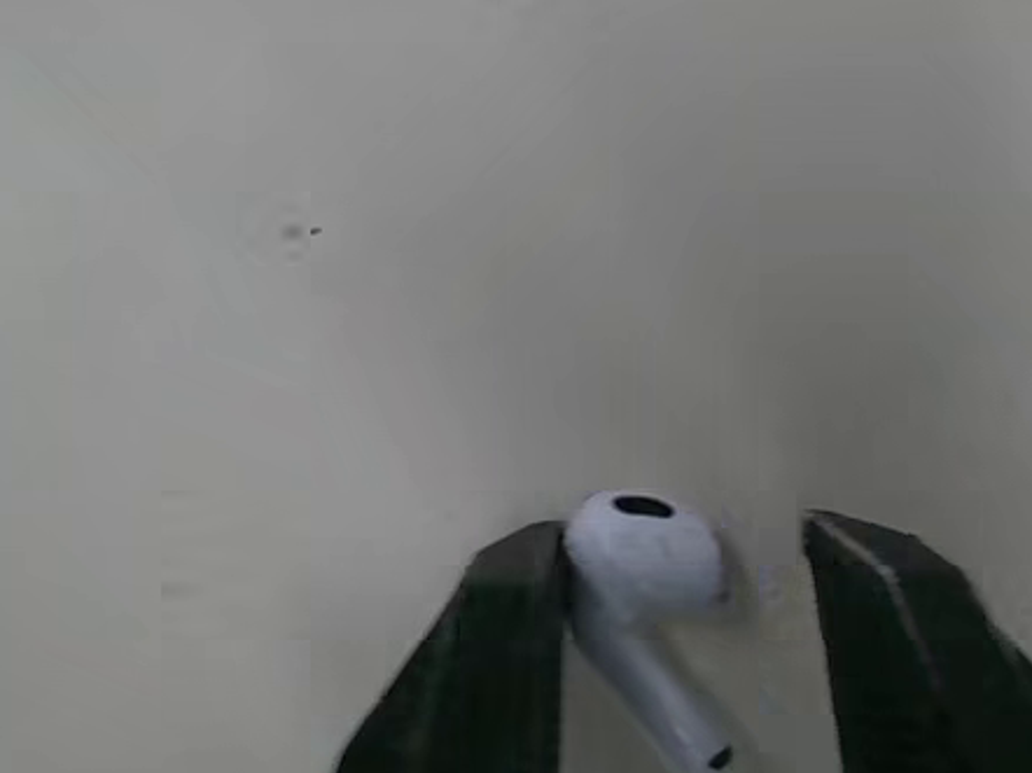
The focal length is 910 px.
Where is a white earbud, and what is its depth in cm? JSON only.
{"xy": [647, 559], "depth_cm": 9.6}
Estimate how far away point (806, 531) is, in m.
0.098
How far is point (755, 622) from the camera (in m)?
0.101
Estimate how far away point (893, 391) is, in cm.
10.2
